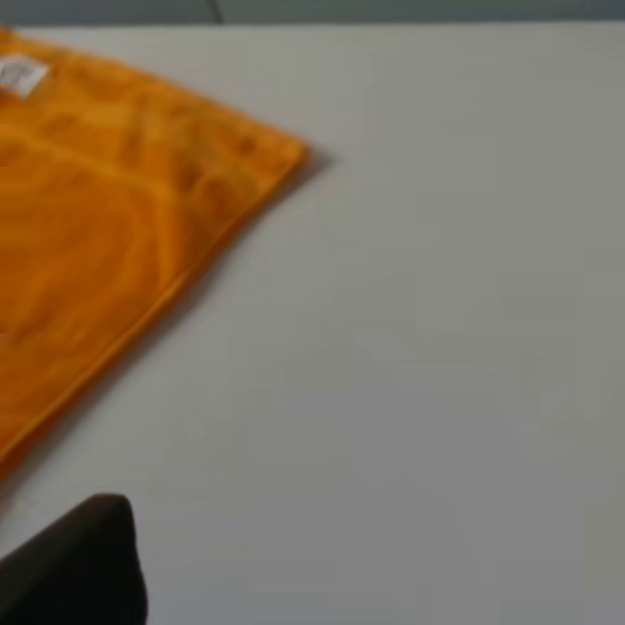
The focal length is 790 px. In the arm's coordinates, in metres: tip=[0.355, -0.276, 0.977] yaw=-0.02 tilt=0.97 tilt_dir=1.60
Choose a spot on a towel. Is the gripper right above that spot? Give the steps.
Towel: pixel (132, 176)
Spot straight below the gripper: below the image
Offset right in the image ≈ -0.182 m
Offset up in the image ≈ 0.297 m
Image right, in the arm's axes = (cos(yaw), sin(yaw)) = (cos(-0.02), sin(-0.02)) = (1.000, -0.020)
Image up, in the arm's axes = (-sin(yaw), cos(yaw)) = (0.020, 1.000)
Move = offset right × image right + offset up × image up = -0.182 × (1.000, -0.020) + 0.297 × (0.020, 1.000) = (-0.176, 0.301) m
New position = tip + move = (0.355, -0.276) + (-0.176, 0.301) = (0.179, 0.025) m
Length of the move = √((-0.176)² + 0.301²) = 0.349 m
Lined up (within 0.02 m)? 0.349 ≥ 0.02, so no
